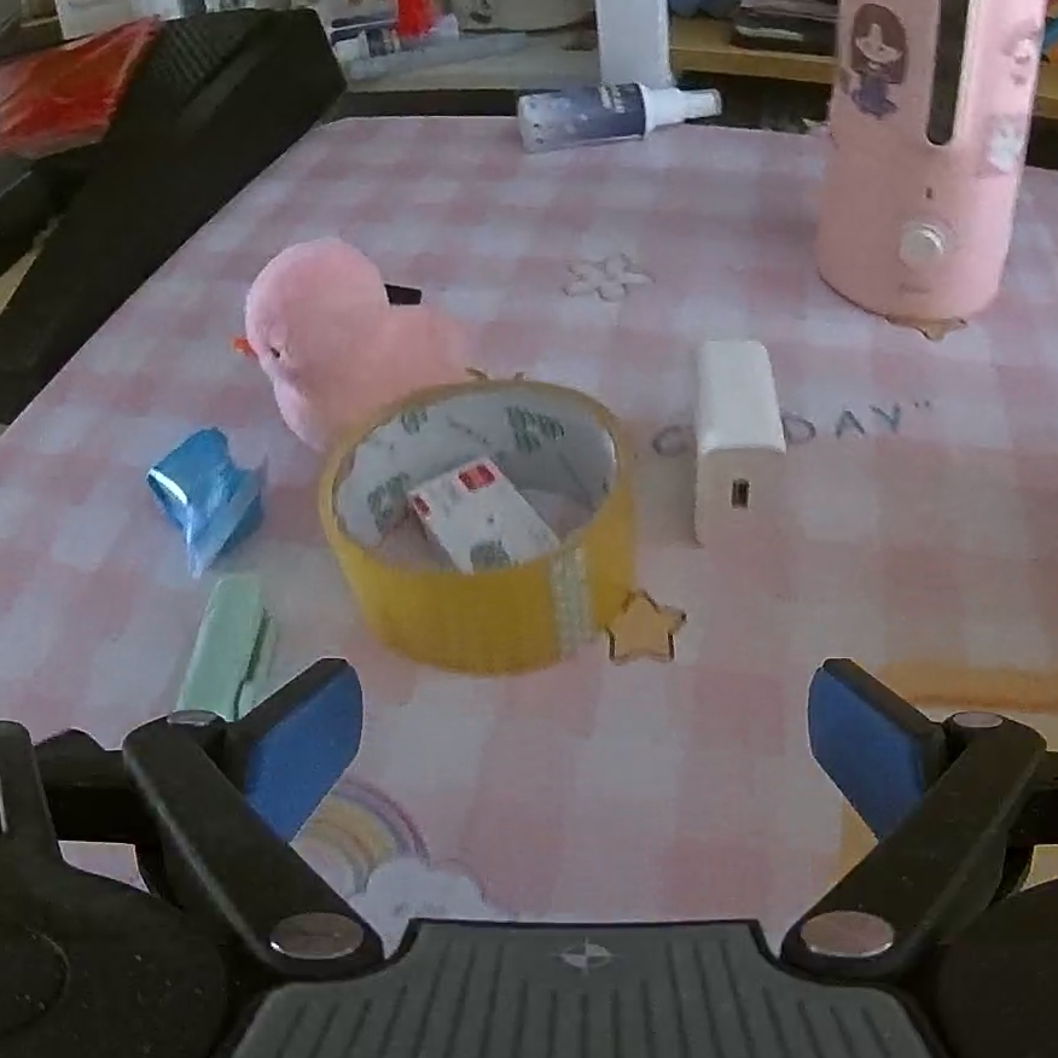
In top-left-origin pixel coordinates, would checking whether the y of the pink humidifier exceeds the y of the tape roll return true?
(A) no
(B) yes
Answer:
A
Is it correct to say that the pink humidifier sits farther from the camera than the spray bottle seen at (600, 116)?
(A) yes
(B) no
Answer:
B
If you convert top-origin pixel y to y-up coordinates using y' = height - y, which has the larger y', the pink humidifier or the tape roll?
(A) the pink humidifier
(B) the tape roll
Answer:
A
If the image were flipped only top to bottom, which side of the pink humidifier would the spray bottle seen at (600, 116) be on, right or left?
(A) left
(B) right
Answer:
A
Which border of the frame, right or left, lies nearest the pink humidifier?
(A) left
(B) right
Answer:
B
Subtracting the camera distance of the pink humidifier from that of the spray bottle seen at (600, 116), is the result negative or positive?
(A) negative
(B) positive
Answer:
B
